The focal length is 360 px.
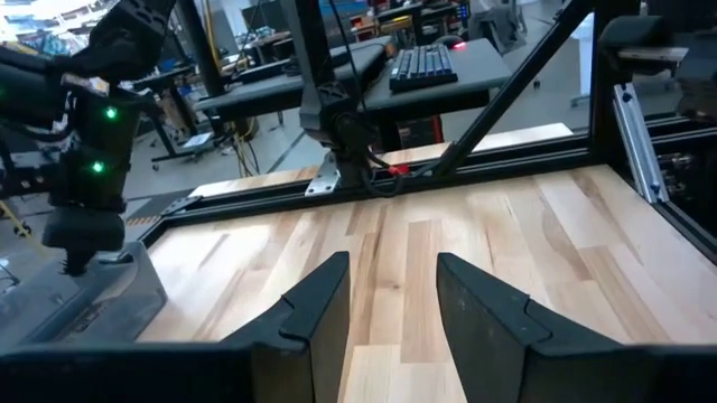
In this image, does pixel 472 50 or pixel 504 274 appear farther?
pixel 472 50

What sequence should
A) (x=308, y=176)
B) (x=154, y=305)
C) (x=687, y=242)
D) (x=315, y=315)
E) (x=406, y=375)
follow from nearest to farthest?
(x=315, y=315) < (x=406, y=375) < (x=687, y=242) < (x=154, y=305) < (x=308, y=176)

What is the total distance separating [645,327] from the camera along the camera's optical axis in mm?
277

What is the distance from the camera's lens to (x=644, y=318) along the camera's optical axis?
284 mm

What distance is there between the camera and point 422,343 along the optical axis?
0.316 m

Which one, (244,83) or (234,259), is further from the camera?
(244,83)

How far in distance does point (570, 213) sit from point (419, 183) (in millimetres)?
207

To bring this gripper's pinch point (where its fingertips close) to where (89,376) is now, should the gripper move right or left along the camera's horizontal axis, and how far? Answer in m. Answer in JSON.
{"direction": "left", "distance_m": 0.037}

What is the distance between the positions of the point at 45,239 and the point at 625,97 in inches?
25.04

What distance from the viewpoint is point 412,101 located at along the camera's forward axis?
80.2 cm

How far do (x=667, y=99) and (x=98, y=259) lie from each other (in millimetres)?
3266

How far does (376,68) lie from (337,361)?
39.91 inches

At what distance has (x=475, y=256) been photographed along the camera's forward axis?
1.297ft

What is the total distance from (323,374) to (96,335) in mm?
410

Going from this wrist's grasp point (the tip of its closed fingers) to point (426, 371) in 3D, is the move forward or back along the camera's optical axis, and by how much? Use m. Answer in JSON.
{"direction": "forward", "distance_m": 0.182}

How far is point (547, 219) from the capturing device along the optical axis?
1.379ft

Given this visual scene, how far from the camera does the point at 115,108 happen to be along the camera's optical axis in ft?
1.177

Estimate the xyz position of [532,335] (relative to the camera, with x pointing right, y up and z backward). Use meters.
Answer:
(0.029, -0.022, -0.061)

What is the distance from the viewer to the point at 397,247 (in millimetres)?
444

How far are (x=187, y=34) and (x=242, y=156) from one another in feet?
1.200

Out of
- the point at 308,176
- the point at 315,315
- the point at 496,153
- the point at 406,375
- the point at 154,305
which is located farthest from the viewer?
the point at 308,176

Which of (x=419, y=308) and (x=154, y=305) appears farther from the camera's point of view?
(x=154, y=305)

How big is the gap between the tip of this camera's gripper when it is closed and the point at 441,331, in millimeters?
240

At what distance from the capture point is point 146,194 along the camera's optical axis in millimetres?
3553

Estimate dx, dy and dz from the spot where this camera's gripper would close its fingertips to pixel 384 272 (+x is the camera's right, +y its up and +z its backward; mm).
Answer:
(16, -58, -302)

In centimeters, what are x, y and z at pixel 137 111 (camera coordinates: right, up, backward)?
(-23.5, 9.8, -37.6)

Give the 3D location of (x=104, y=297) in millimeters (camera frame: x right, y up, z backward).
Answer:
(-359, -129, -502)
